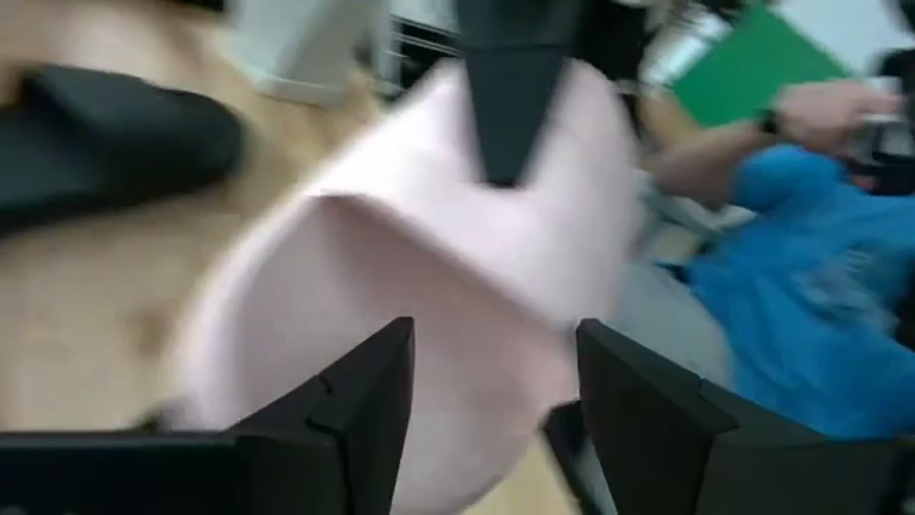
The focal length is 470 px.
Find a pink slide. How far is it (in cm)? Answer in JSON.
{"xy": [481, 252], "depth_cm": 10.6}
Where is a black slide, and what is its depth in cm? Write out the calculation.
Position in the image: (116, 142)
Edges: (96, 72), (127, 206)
Size in the image = sqrt((127 - 96)^2 + (206 - 72)^2) = 138 px
True size ≈ 9.1 cm
Distance = focal length * true size / size in the image = 470 * 9.1 / 138 = 31.0 cm
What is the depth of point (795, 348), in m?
0.659
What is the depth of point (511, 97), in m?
0.121
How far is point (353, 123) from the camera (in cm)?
51.8
